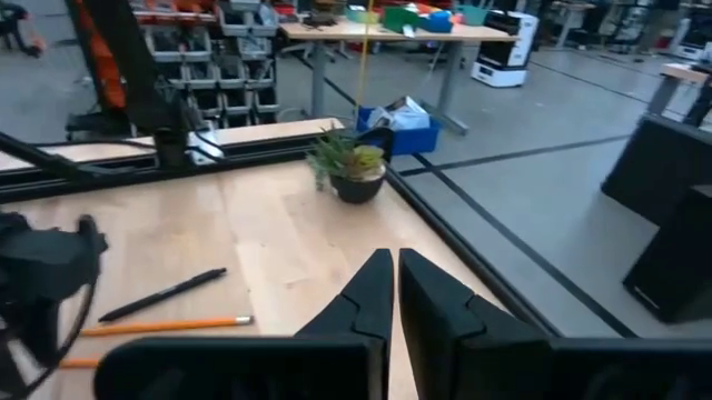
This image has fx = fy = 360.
Query: Answer this for the image: the small green potted plant at pixel (353, 169) closer to the camera than the point at (94, 43)?
Result: yes
Query: How much distance separates the camera from the point at (490, 191)?
Result: In this image, the depth of the point at (490, 191) is roughly 228 cm.
Query: what's the real distance the point at (292, 57) to the small green potted plant at pixel (353, 169)
Result: From the point at (292, 57) to the small green potted plant at pixel (353, 169) it is 399 cm.
Query: How long would a straight line from the point at (431, 208) to the point at (0, 357) be?
Result: The real-world distance between the point at (431, 208) and the point at (0, 357) is approximately 53 cm.
Query: Which one's further back, the point at (292, 57) or the point at (511, 30)?
Result: Of the pair the point at (292, 57) and the point at (511, 30), the one farther out is the point at (292, 57).
Query: Any idea how far the point at (94, 43) is from the point at (490, 191)?
Result: The vector from the point at (94, 43) to the point at (490, 191) has a length of 249 cm.
Query: the depth at the point at (0, 357)?
Result: Along the camera's viewing axis, the point at (0, 357) is 26 cm out.
